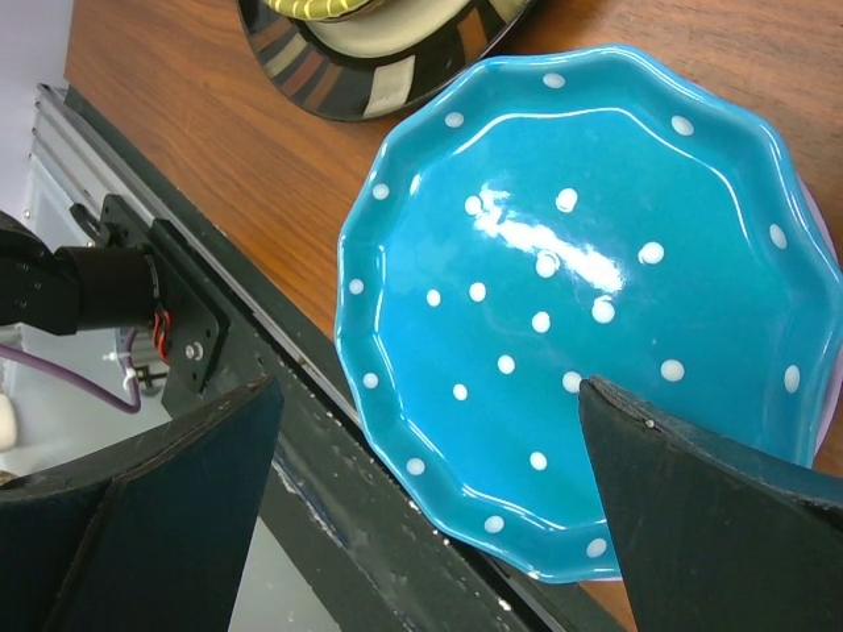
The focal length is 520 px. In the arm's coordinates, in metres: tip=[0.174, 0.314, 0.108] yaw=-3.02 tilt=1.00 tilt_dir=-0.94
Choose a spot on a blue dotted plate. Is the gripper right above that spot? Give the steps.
Blue dotted plate: at (580, 263)
Spot straight below the gripper: (537, 361)
Offset right in the picture ≈ 0.018 m
Offset up in the picture ≈ 0.038 m
Picture right, in the arm's axes = (cos(yaw), sin(yaw)) = (cos(-3.02), sin(-3.02)) = (-0.993, -0.121)
Picture up, in the arm's axes = (-sin(yaw), cos(yaw)) = (0.121, -0.993)
Move = offset right × picture right + offset up × picture up = 0.018 × (-0.993, -0.121) + 0.038 × (0.121, -0.993) = (-0.013, -0.040) m
Target = tip + move = (0.174, 0.314) + (-0.013, -0.040) = (0.161, 0.274) m
Distance to move = √((-0.013)² + (-0.040)²) = 0.042 m
Lined up (within 0.02 m)? 0.042 ≥ 0.02, so no
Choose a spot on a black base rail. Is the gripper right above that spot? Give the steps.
Black base rail: at (329, 460)
Spot straight below the gripper: (537, 361)
Offset right in the picture ≈ -0.146 m
Offset up in the picture ≈ -0.074 m
Picture right, in the arm's axes = (cos(yaw), sin(yaw)) = (cos(-3.02), sin(-3.02)) = (-0.993, -0.121)
Picture up, in the arm's axes = (-sin(yaw), cos(yaw)) = (0.121, -0.993)
Move = offset right × picture right + offset up × picture up = -0.146 × (-0.993, -0.121) + (-0.074) × (0.121, -0.993) = (0.136, 0.091) m
Target = tip + move = (0.174, 0.314) + (0.136, 0.091) = (0.310, 0.405) m
Distance to move = √(0.136² + 0.091²) = 0.164 m
Lined up (within 0.02 m)? 0.164 ≥ 0.02, so no
